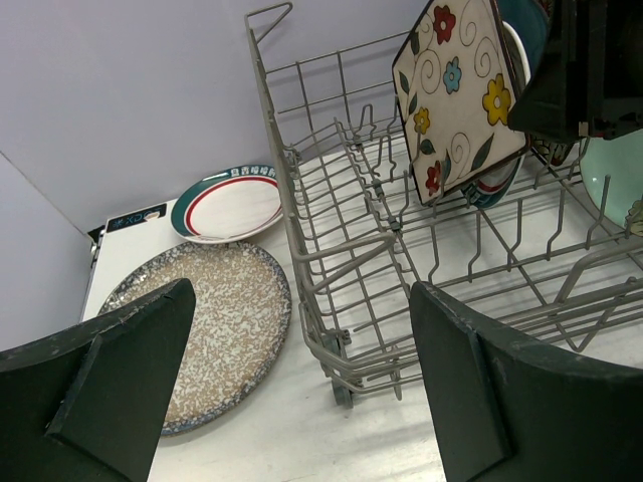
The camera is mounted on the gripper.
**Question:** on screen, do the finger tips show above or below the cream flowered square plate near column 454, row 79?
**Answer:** Below.

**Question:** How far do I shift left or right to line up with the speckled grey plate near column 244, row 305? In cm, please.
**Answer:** Left 8.5 cm.

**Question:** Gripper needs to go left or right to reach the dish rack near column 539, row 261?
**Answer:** Right.

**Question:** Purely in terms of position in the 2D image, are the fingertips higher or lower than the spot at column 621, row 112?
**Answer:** Lower.

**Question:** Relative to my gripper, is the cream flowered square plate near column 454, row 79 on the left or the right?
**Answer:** Right.

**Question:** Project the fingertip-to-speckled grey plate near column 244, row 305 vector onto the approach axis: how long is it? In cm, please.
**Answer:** About 17.8 cm.

